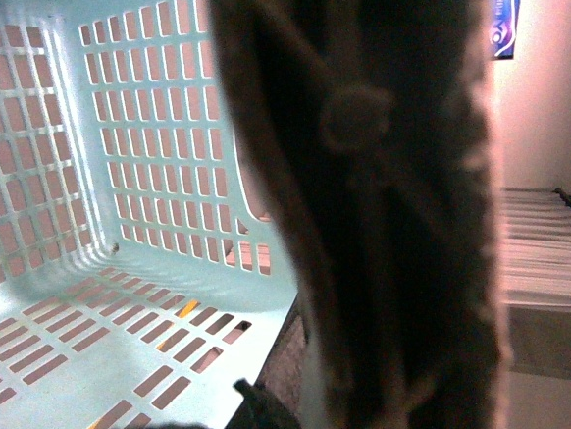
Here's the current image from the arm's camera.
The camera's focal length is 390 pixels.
the point at (54, 394) camera distance	9.9 inches.
the point at (9, 220) camera distance	12.5 inches.
the point at (27, 272) camera distance	11.9 inches.
the point at (110, 197) camera distance	12.8 inches.
the point at (5, 78) camera distance	11.8 inches.
the point at (16, 427) camera distance	8.9 inches.
depth at the point at (25, 309)	11.0 inches.
